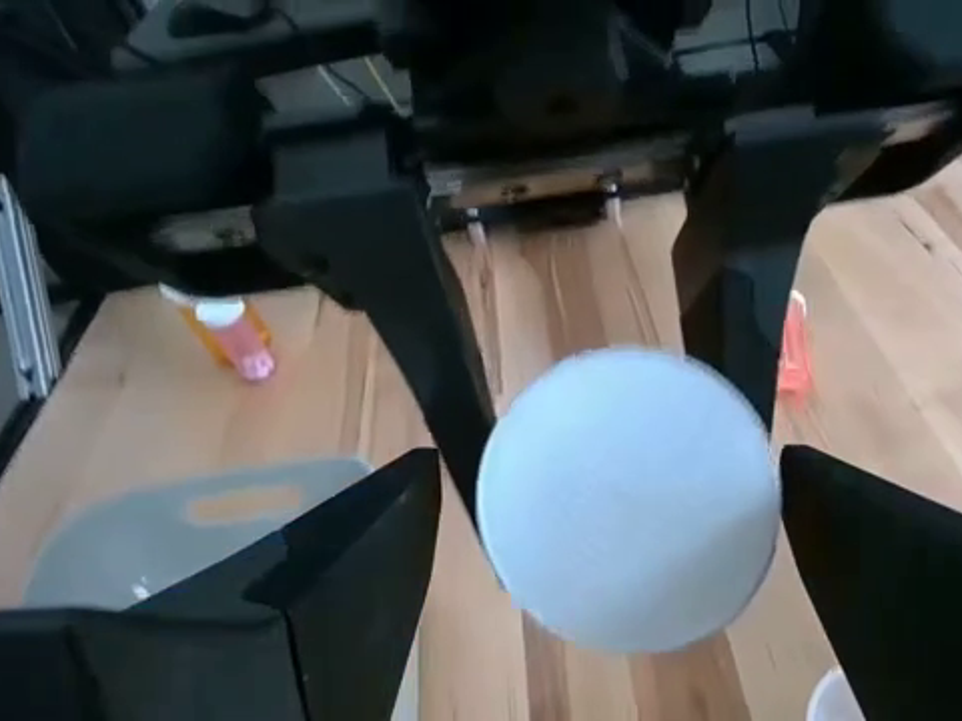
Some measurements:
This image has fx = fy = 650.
[request] Not the length, the width: how wide is the cap?
[reply] I'd say 4.5 cm.
[request] depth of the cap
[reply] 9.6 cm or so.
